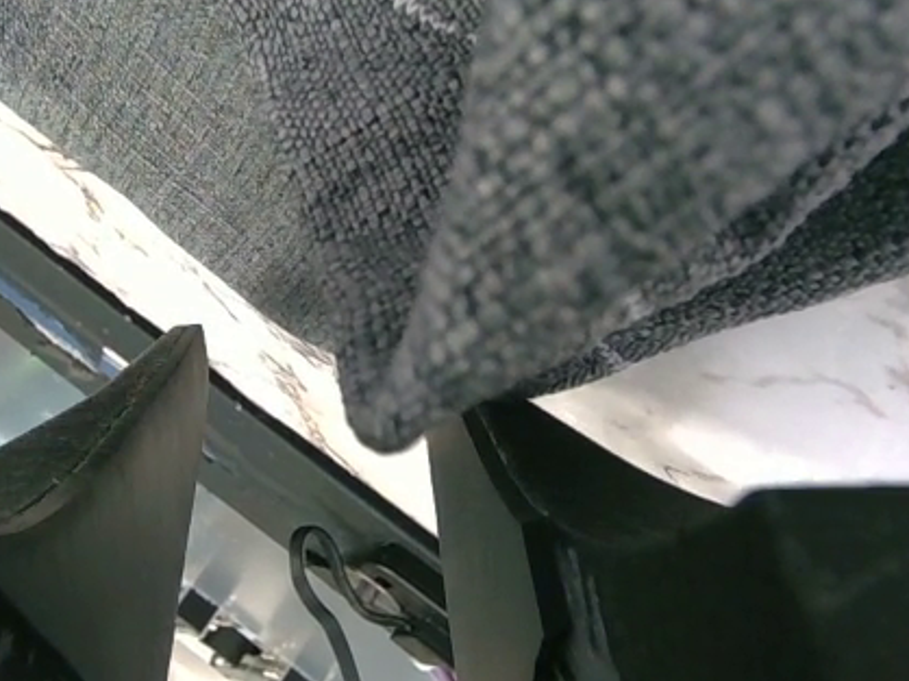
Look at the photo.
What is the lateral distance, with direction, from the gripper tips to the grey cloth at pixel (546, 44)?
Right 0.9 inches.
